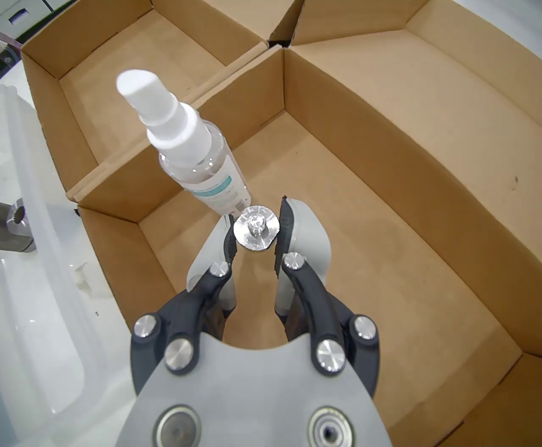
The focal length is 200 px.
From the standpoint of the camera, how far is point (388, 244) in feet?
0.562

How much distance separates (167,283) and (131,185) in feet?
0.305

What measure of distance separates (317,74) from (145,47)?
0.965 feet

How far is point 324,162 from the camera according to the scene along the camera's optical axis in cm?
19.9

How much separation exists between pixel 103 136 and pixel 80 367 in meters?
0.262

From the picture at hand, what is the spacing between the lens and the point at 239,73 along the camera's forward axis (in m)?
0.158

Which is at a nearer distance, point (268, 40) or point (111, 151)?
point (268, 40)

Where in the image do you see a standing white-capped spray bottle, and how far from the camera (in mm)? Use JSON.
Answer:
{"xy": [190, 148], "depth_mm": 96}

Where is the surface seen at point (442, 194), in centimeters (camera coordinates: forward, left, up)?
(13.0, -11.9, 1.2)

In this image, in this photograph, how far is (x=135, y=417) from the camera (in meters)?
0.043

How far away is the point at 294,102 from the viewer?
197mm

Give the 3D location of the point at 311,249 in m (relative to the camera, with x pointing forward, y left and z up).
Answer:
(0.100, -0.022, -0.018)

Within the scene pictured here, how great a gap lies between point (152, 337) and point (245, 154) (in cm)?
18.1

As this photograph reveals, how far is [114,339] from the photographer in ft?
0.604

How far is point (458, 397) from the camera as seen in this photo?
0.437 ft

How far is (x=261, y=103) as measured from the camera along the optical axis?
0.193 m

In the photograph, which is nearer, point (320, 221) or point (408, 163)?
point (408, 163)

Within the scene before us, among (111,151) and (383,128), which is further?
(111,151)
